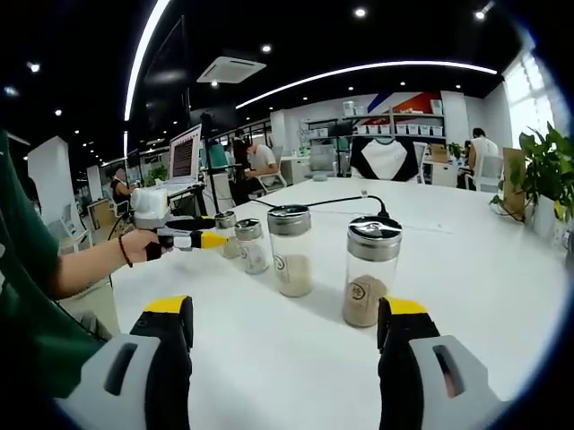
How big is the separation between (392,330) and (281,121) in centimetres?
634.8

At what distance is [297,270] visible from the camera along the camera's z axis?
0.768 feet

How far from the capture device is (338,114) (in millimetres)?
4760

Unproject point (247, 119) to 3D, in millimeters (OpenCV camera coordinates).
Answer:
(-1284, -3337, 5922)

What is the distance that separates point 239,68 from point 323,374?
3.462m

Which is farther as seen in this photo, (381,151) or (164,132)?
(164,132)

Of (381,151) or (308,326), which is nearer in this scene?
(308,326)

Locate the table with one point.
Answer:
(466, 270)

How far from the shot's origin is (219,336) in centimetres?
18.7

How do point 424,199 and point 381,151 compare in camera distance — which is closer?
point 424,199

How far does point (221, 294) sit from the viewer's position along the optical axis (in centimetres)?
26.5

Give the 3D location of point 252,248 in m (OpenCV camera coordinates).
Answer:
(-0.051, 0.053, 0.294)

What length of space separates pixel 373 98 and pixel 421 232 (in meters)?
5.370

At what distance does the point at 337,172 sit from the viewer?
3.114 meters

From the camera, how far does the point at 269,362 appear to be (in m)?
0.152

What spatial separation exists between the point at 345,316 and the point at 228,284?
0.191 m

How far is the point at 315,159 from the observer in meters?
3.366

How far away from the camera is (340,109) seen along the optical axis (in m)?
4.692
